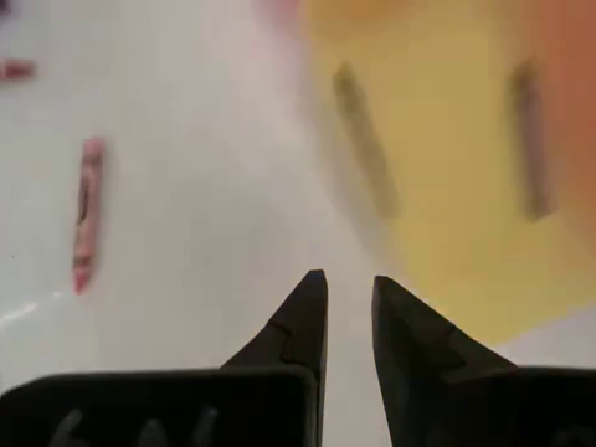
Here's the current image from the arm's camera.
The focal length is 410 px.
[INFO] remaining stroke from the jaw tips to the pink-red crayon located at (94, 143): 7 in.
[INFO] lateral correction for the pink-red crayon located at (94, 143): Left.
